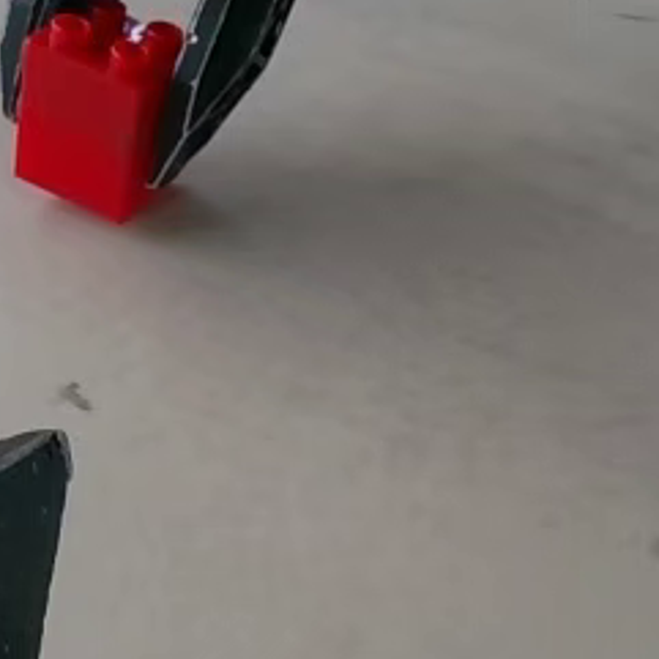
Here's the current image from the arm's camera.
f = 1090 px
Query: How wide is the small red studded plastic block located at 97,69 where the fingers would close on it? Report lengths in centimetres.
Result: 3.1
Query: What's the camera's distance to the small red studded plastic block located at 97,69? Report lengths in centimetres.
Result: 23.2
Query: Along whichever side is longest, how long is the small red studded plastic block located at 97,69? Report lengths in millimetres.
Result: 46
